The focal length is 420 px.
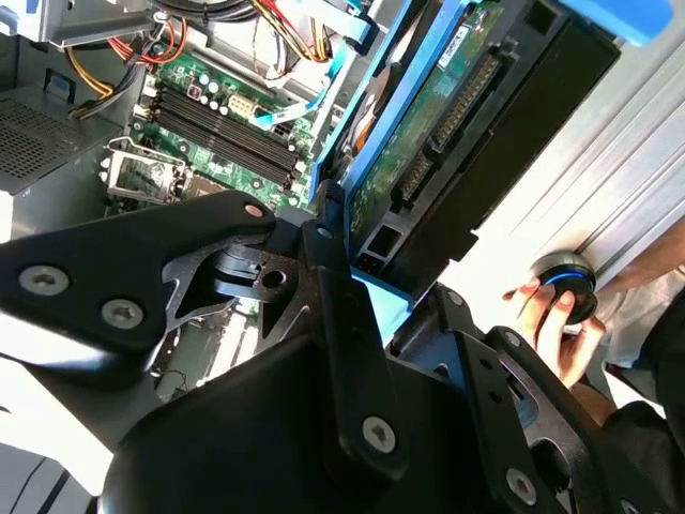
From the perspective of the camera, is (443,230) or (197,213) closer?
(197,213)

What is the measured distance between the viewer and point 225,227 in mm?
98

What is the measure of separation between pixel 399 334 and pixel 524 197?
1.144 ft

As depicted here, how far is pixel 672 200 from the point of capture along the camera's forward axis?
0.414 metres

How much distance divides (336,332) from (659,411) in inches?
36.82

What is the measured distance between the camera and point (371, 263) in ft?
0.423

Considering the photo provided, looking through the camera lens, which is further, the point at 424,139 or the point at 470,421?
the point at 424,139

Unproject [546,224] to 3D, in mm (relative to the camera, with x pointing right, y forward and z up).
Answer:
(214, 439, 32)

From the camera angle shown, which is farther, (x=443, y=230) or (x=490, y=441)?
(x=443, y=230)

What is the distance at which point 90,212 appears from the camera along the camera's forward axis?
411mm

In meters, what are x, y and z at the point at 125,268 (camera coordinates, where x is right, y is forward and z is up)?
(-0.038, 0.075, -0.002)

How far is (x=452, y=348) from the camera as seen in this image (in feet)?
0.336

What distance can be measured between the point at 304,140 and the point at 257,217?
292 mm

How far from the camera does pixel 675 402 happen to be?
58.9 cm

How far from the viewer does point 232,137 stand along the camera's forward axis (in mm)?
382

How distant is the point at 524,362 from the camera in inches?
4.46

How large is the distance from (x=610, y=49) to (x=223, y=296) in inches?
4.14
